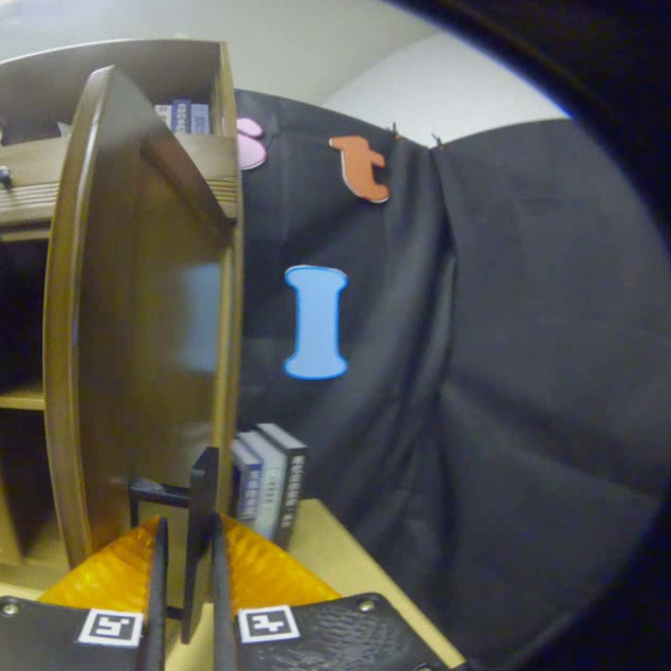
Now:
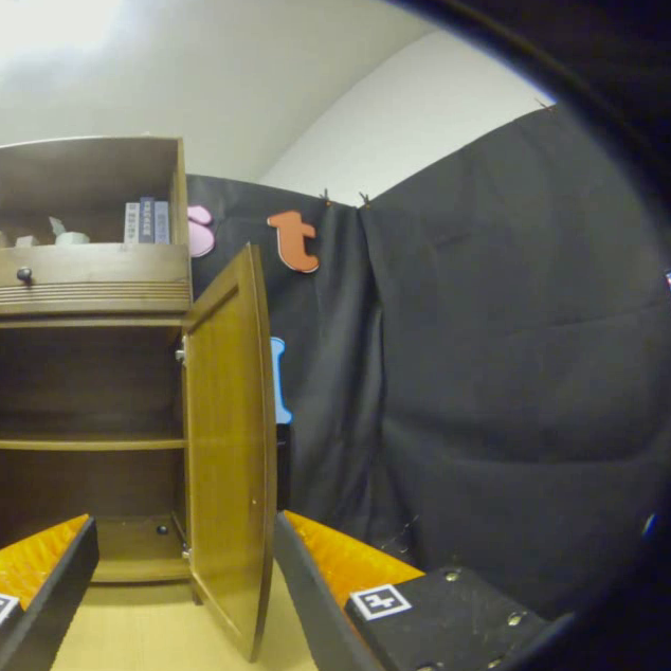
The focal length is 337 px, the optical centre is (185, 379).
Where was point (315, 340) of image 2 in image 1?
[381, 280]
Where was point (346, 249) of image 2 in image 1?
[419, 187]
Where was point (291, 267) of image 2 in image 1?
[357, 193]
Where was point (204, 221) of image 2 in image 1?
[255, 134]
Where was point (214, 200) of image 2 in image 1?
[265, 114]
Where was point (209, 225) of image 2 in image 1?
[260, 138]
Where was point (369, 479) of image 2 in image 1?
[416, 451]
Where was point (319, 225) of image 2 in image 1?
[389, 156]
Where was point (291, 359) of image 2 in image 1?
[352, 299]
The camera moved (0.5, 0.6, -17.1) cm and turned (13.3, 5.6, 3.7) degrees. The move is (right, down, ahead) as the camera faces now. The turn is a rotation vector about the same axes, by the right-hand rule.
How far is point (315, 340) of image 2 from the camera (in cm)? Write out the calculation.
Match in image 1: (381, 280)
Lens distortion: too large to triangulate
Depth by eye ≈ 100.8 cm
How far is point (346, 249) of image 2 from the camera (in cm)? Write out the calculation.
Match in image 1: (419, 187)
Lens distortion: too large to triangulate
Depth by eye ≈ 102.9 cm
